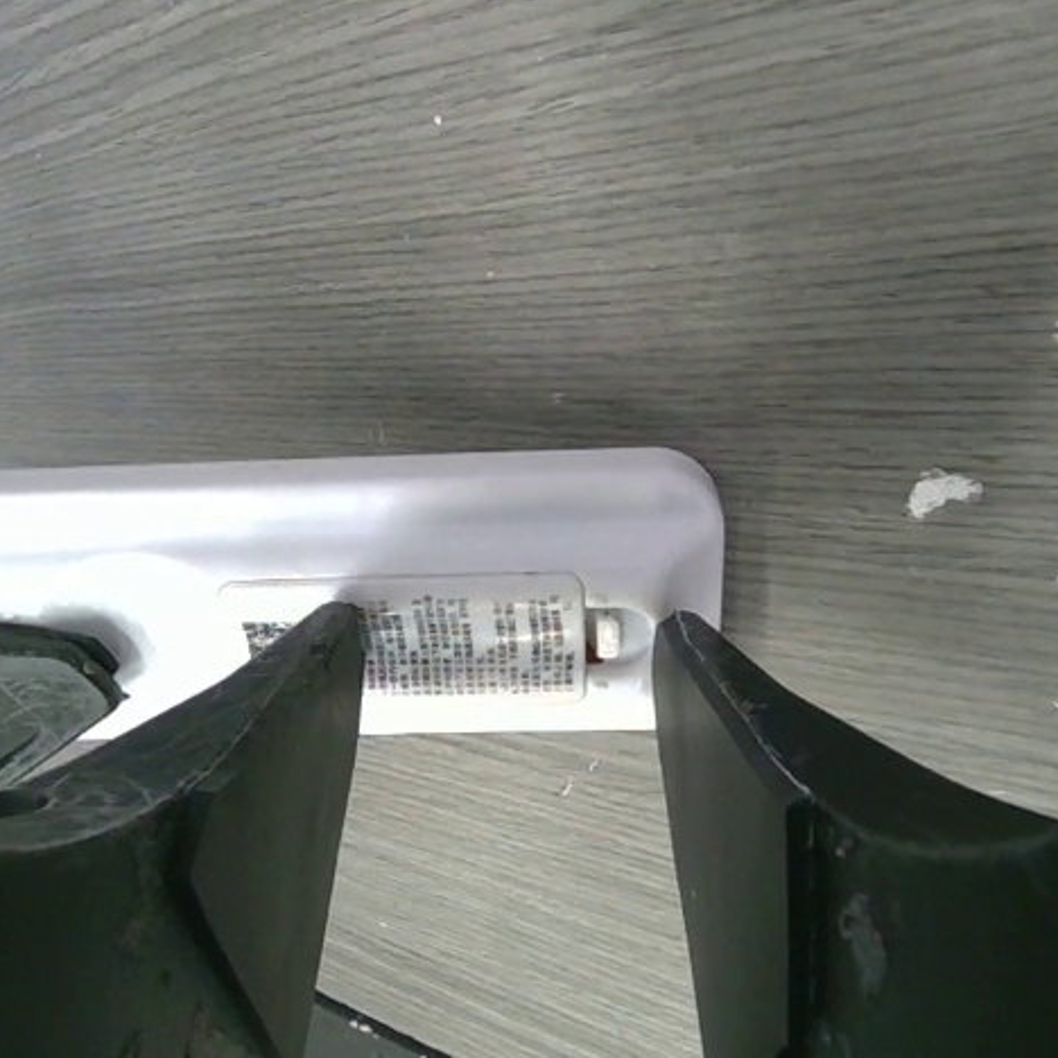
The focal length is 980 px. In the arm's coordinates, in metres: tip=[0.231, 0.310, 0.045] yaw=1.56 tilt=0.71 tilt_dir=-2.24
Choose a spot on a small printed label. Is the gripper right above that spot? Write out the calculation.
Small printed label: at (432, 638)
Going straight down, the gripper lands at: (505, 628)
Error right in the image ≈ -0.007 m
Error up in the image ≈ 0.000 m
Image right, in the arm's axes = (cos(yaw), sin(yaw)) = (cos(1.56), sin(1.56)) = (0.011, 1.000)
Image up, in the arm's axes = (-sin(yaw), cos(yaw)) = (-1.000, 0.011)
Move = error right × image right + error up × image up = -0.007 × (0.011, 1.000) + 0.000 × (-1.000, 0.011) = (0.000, -0.007) m
Goal = tip + move = (0.231, 0.310) + (0.000, -0.007) = (0.231, 0.303) m
Length of the move = √(0.000² + (-0.007)²) = 0.007 m
Lined up (within 0.02 m)? 0.007 < 0.02, so yes
